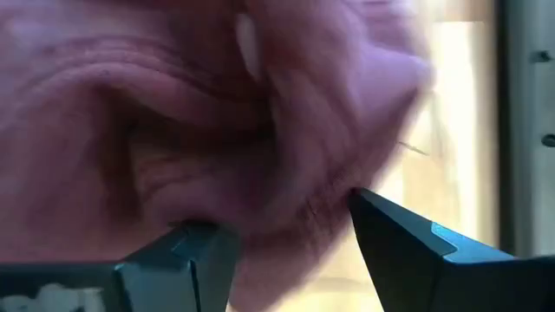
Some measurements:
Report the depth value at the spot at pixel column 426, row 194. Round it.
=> ~23 cm
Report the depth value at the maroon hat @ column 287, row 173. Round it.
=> ~9 cm
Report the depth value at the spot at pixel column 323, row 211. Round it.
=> ~10 cm
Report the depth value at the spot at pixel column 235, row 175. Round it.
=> ~9 cm
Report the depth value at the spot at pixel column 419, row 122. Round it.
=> ~22 cm
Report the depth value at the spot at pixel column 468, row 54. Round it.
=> ~22 cm
